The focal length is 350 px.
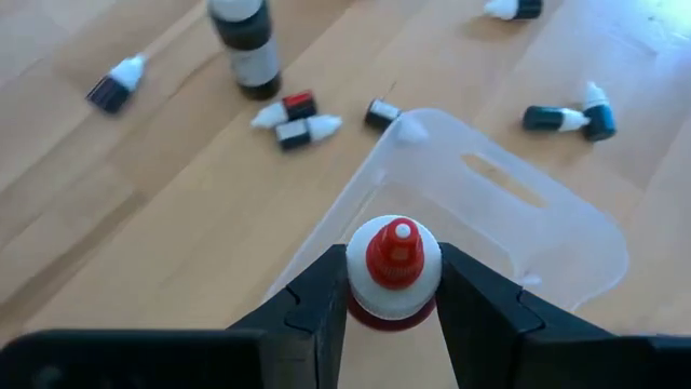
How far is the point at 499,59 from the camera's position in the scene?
30.0 cm

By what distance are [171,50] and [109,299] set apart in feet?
0.624

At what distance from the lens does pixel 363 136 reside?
27.0 centimetres

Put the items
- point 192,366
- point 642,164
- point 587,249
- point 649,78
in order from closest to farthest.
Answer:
point 192,366, point 587,249, point 642,164, point 649,78

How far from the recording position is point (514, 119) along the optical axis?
0.286 metres

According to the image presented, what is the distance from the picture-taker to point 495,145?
0.279 metres

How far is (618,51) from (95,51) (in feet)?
1.457

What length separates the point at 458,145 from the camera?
0.276 m

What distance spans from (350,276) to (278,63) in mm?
206

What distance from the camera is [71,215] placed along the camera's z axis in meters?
0.236

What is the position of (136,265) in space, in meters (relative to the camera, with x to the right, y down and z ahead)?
(-0.142, 0.045, 0.232)

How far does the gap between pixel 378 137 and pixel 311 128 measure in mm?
54

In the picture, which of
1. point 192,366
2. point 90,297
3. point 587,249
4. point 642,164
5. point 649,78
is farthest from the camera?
point 649,78

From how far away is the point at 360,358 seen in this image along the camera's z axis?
230mm

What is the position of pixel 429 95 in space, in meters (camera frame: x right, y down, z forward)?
(0.066, -0.083, 0.284)

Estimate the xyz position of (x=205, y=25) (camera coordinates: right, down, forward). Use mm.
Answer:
(-117, -141, 283)

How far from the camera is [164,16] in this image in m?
0.282

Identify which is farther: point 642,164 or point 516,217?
point 642,164

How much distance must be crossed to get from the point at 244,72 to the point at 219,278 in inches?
5.53

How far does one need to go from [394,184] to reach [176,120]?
170 millimetres

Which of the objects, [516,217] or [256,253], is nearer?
[256,253]

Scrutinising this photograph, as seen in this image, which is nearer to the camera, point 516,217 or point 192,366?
point 192,366

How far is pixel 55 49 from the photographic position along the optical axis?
266mm
